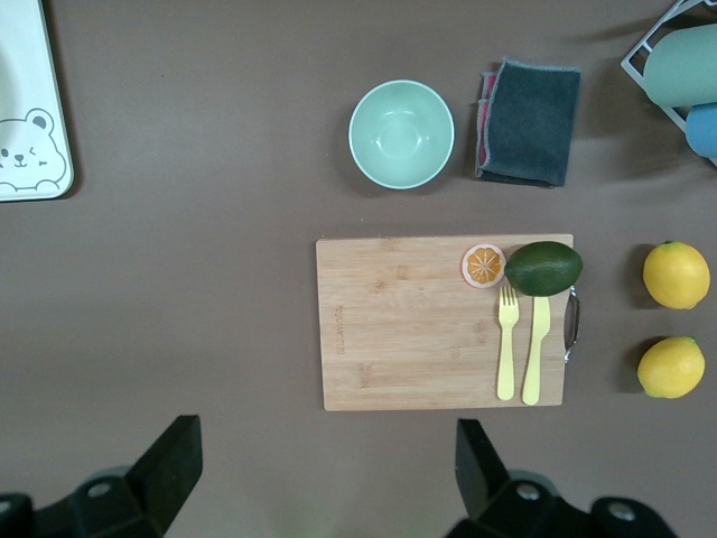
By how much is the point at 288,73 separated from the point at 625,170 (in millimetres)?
440

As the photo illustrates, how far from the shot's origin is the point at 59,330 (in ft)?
1.956

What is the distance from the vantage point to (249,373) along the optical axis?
604 mm

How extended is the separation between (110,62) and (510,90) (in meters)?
0.491

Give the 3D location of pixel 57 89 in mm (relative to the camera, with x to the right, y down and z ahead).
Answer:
(-379, -227, 537)

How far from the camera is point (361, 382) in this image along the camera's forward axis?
59.1cm

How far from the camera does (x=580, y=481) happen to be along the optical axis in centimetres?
62.5

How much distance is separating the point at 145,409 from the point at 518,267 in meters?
0.545

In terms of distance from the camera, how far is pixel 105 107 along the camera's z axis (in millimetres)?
541

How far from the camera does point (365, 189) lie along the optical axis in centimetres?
55.5

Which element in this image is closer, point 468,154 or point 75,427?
point 468,154

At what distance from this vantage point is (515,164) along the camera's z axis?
51.7cm

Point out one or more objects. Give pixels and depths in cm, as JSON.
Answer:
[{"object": "wooden board", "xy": [415, 325], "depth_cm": 57.4}]

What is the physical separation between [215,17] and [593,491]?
821 millimetres

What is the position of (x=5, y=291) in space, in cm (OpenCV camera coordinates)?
(-48.8, 2.9, 58.8)

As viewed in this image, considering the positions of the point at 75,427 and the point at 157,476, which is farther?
the point at 75,427

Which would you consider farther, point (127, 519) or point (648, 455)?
point (648, 455)

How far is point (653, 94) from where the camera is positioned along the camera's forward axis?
0.475 metres
